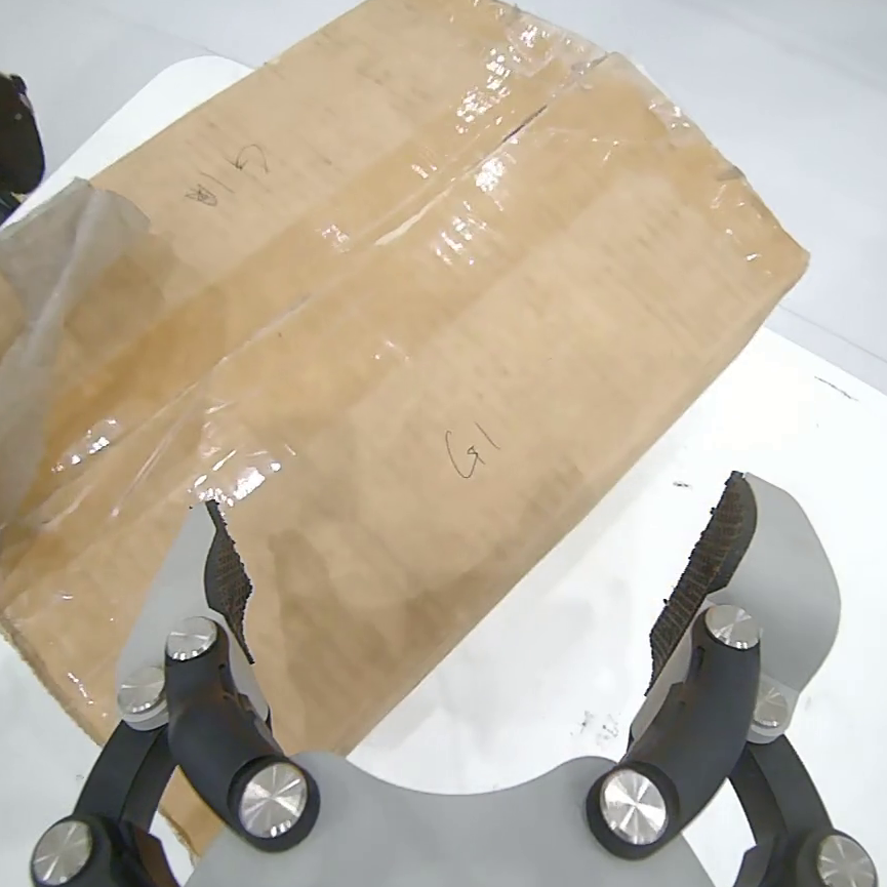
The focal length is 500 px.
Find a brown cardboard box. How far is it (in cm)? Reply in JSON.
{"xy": [413, 285], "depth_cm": 18.0}
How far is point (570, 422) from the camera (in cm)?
17.4
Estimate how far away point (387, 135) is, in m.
0.205
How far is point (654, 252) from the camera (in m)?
0.189
